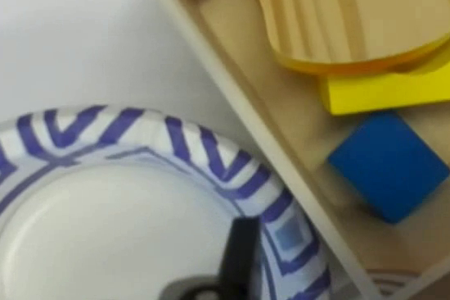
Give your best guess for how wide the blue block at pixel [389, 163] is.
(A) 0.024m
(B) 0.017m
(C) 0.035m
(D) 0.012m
(C) 0.035m
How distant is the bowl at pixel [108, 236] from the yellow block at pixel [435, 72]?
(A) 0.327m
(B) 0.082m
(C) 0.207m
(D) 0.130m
(D) 0.130m
